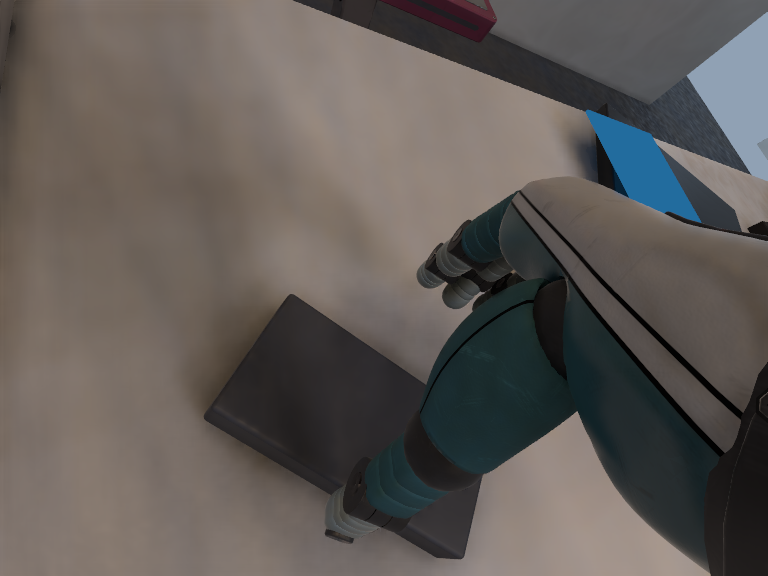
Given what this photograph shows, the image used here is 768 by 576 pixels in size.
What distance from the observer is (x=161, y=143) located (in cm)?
21.8

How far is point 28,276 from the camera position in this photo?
0.165m

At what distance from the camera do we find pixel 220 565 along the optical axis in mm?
155

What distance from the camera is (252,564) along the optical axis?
0.160 m

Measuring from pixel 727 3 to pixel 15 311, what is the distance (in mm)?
4028

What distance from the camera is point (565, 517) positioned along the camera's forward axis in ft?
0.787

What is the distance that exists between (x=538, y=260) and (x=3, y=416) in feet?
0.569

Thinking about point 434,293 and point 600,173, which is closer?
point 434,293

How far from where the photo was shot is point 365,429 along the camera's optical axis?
183mm

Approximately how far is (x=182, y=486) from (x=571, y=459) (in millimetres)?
213

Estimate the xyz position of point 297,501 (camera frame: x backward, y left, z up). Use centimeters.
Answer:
(-17.7, 3.5, -8.6)

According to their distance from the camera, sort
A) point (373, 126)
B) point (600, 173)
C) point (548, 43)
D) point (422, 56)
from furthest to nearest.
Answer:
point (548, 43) → point (600, 173) → point (422, 56) → point (373, 126)

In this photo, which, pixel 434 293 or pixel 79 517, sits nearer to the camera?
pixel 79 517

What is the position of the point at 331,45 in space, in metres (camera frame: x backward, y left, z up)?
(-0.324, 0.039, 0.179)

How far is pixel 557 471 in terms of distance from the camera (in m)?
0.252

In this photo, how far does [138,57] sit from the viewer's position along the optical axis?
234 mm

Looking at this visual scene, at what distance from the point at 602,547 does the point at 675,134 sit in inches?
170.44

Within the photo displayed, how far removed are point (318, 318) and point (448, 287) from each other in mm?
67

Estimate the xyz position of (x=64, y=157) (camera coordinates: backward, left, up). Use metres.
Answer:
(-0.191, 0.139, 0.057)

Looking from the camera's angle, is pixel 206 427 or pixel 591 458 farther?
pixel 591 458

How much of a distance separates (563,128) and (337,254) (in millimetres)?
344

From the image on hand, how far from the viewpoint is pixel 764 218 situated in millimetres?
691

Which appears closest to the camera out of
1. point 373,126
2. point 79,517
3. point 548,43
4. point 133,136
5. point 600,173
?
point 79,517
